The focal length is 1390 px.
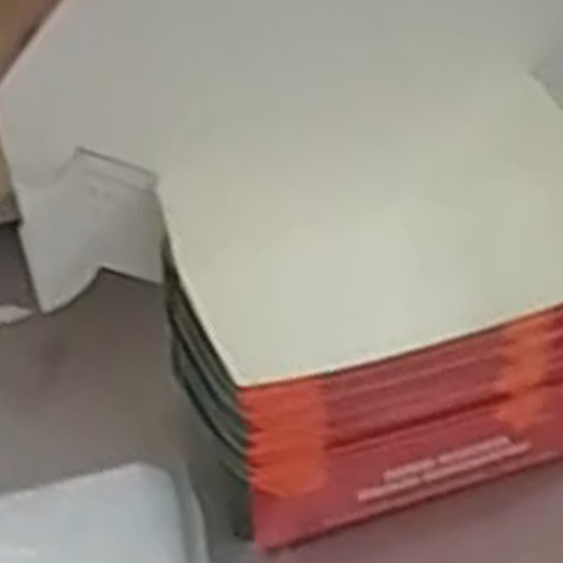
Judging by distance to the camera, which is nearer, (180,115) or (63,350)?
(180,115)

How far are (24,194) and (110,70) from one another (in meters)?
0.063

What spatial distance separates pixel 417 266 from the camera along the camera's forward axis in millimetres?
640

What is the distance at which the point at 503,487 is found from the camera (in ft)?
2.066

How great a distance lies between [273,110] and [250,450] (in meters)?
0.147

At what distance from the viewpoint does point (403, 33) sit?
0.600m

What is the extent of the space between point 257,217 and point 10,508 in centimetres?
16.4

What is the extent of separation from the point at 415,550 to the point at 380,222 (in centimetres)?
14.8

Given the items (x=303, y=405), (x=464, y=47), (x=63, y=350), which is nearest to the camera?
(x=303, y=405)

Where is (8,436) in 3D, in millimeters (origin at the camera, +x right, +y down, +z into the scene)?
(-128, 73, 664)

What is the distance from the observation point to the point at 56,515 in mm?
542

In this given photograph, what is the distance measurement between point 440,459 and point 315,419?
0.252ft

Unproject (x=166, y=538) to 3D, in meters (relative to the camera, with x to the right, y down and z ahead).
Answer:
(-0.044, 0.099, 0.541)

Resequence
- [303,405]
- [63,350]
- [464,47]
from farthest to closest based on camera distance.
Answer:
[63,350] → [464,47] → [303,405]

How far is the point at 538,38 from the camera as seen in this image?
61.4cm

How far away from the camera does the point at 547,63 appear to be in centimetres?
61.9

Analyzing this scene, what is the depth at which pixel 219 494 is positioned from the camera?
1.967 feet

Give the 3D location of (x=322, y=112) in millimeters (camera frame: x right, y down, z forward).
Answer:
(18, -73, 606)

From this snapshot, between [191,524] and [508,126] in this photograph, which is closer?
[191,524]

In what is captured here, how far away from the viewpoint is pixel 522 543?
612 mm

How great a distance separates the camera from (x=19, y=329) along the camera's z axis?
2.284ft

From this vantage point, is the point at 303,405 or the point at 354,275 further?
the point at 354,275

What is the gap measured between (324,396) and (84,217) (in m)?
0.131
